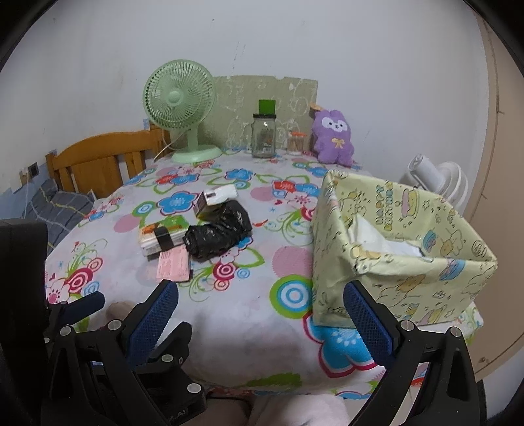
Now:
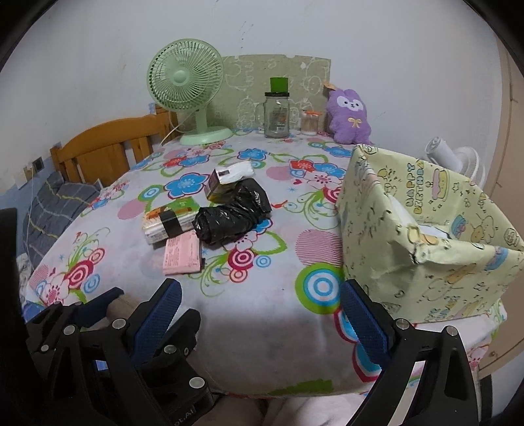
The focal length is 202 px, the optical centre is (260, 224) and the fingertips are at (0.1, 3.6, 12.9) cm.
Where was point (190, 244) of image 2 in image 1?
[180, 257]
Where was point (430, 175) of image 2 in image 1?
[400, 195]
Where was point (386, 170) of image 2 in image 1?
[356, 193]
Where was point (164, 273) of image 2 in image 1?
[158, 281]
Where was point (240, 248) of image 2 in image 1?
[223, 262]
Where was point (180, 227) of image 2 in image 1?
[172, 242]
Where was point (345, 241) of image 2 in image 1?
[315, 256]
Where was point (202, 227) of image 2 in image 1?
[191, 243]
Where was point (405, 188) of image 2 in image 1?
[374, 208]
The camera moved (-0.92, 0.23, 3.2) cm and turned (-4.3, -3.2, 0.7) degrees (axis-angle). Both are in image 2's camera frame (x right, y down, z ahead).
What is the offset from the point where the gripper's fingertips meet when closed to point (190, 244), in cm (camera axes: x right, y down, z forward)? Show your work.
Same point in image 1: (180, 257)
Lens distortion: small
With the camera's turn undone = (180, 257) rotated by (4.3, 3.2, -0.7) degrees = (194, 242)
Disparity in x = 194 - 190 = 4 px, too small to triangulate
Depth ≈ 20.2 cm
Right of the camera ≈ -7.3 cm
Down from the camera ≈ 2.1 cm
From the fingertips = (right, down, depth) - fingertips = (-7.3, 2.1, 20.2) - (0.1, 3.6, 12.9) = (-7.4, -1.5, 7.3) cm
Between the fingers? no
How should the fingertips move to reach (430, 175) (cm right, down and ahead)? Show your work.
Same point in image 1: (400, 195)
Lens distortion: too large to triangulate
Depth ≈ 17.5 cm
Right of the camera ≈ 20.7 cm
Down from the camera ≈ -5.9 cm
From the fingertips = (right, down, depth) - fingertips = (20.7, -5.9, 17.5) - (0.1, 3.6, 12.9) = (20.6, -9.5, 4.6) cm
Between the fingers? no
